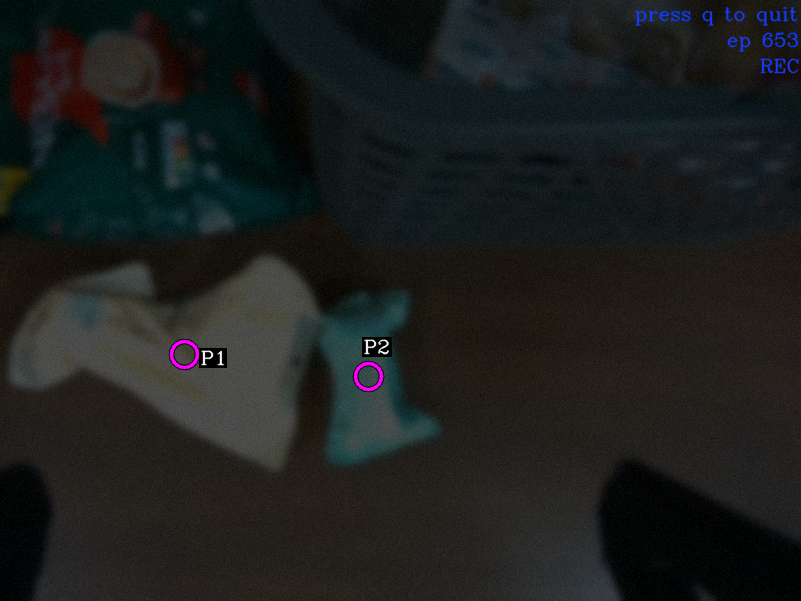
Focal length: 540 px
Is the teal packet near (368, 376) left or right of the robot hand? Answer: right
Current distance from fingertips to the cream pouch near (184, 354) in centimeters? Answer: 30.7
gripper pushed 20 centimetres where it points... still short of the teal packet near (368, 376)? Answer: yes
